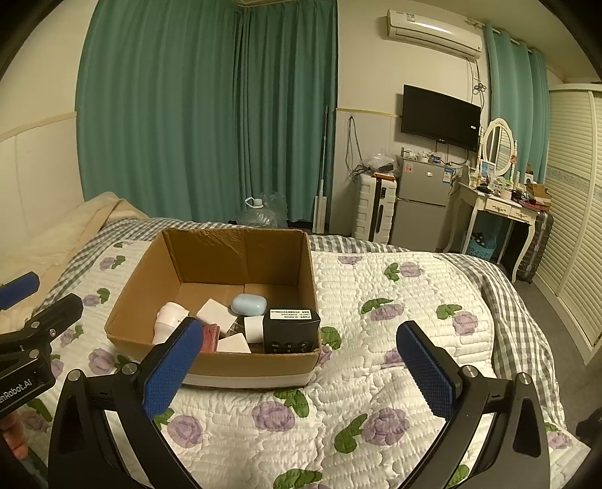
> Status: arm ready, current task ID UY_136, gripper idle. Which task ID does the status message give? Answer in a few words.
UY_136
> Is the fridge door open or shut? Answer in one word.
Shut
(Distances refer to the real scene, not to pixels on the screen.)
> Tell me how far it is between point (300, 285) and point (221, 199).
Roughly 6.0 ft
> What's nearer the camera in this picture, the box located at (240, 361) or point (215, 128)?
The box located at (240, 361)
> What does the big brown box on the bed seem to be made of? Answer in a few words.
Cardboard
> If I'm looking through this camera, how far away is the quilt located at (376, 376)?
Roughly 0.8 ft
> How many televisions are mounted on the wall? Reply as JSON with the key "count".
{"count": 1}
> What is the direct line distance between the box located at (240, 361) and the quilt located at (376, 376)?
Roughly 0.5 ft
